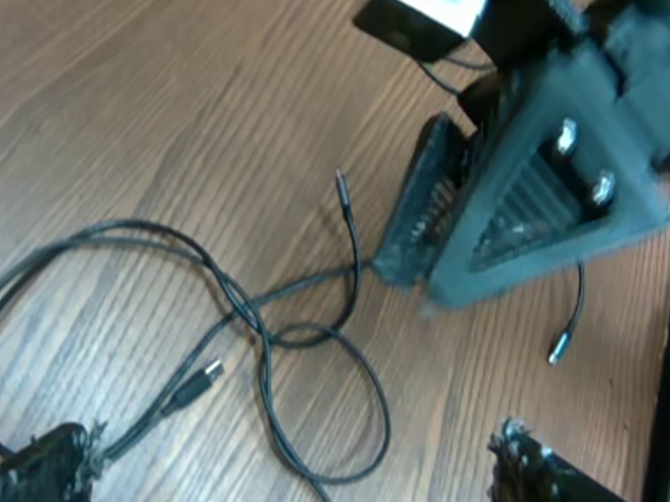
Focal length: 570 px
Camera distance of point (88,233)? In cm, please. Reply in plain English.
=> Seen from the camera, point (88,233) lies at a depth of 38.7 cm.
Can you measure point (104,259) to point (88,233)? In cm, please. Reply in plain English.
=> Straight-line distance, point (104,259) to point (88,233): 2.2 cm.
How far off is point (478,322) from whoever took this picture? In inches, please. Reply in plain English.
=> From the lens, point (478,322) is about 19.5 in away.
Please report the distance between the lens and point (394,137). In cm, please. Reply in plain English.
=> The distance from the camera to point (394,137) is 53.4 cm.
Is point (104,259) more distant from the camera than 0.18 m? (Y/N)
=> Y
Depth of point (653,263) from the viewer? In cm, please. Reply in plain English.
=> From the viewpoint of this photo, point (653,263) is 61.4 cm away.
